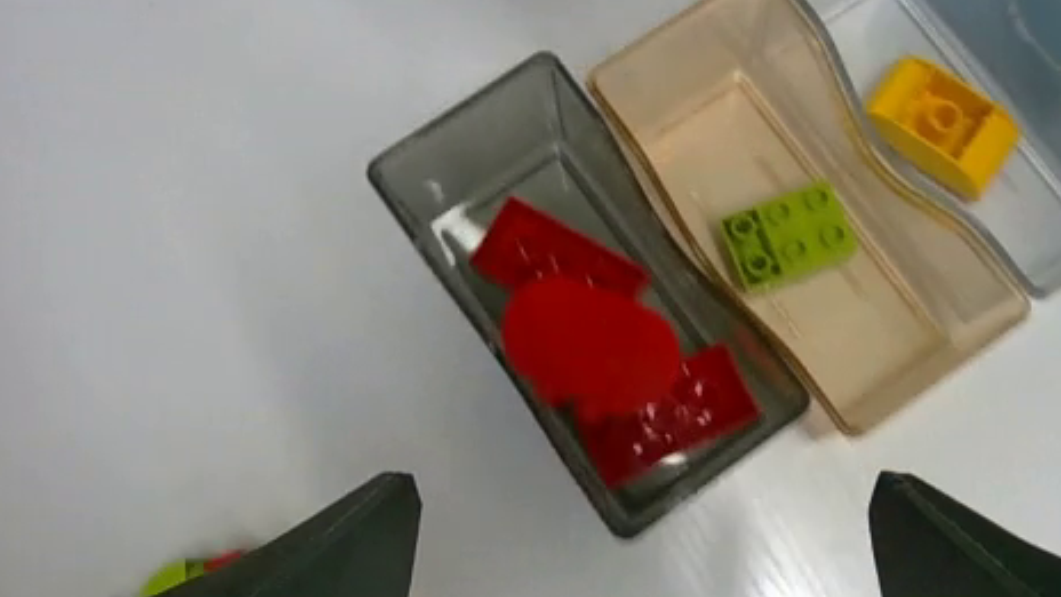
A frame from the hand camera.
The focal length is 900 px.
Looking at this picture, how long is the green brick @ column 792, row 236? Answer: 1.8 in
How wide do my fingers need to spread to hold the green brick @ column 792, row 236? Answer: 1.3 in
Camera-to-green brick @ column 792, row 236 range? Answer: 14.0 in
